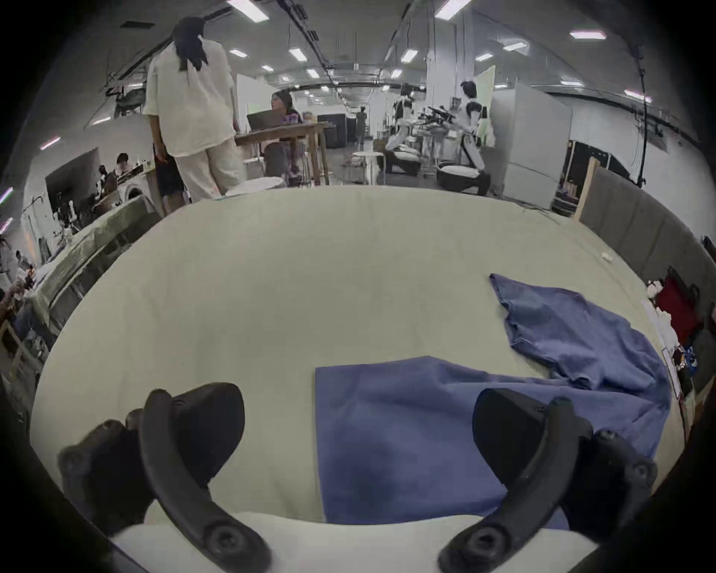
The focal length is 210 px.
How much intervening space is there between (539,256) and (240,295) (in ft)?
1.922

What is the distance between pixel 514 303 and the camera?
0.236 m

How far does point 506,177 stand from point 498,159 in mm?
359

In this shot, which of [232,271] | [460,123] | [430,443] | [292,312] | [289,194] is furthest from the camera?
[460,123]

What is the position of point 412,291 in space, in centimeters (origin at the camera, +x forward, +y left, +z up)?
(27.6, -7.1, -0.7)

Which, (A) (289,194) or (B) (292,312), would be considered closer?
(B) (292,312)

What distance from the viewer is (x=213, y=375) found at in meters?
0.175

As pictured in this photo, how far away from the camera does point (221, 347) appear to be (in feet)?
0.665

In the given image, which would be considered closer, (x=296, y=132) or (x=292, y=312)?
(x=292, y=312)

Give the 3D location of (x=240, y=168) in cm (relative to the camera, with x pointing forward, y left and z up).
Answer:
(99.4, 68.9, 69.2)

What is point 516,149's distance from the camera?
188.1cm

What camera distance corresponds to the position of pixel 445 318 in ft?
0.789

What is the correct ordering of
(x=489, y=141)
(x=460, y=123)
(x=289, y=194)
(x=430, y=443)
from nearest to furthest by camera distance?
(x=430, y=443), (x=289, y=194), (x=460, y=123), (x=489, y=141)

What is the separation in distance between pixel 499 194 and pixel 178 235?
337.8 cm

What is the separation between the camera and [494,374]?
0.574 ft

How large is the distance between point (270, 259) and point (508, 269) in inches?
16.48

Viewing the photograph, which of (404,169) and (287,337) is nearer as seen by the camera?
(287,337)

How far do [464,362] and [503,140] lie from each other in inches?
133.13

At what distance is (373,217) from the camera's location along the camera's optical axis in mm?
462

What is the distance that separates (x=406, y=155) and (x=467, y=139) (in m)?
1.081

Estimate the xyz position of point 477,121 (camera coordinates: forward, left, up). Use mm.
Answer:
(1719, -1383, 1933)

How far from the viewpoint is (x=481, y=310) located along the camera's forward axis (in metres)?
0.248

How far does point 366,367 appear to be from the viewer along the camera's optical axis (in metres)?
0.193
